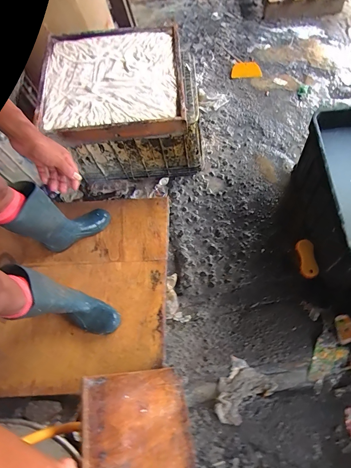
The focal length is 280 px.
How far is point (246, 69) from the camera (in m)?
1.524
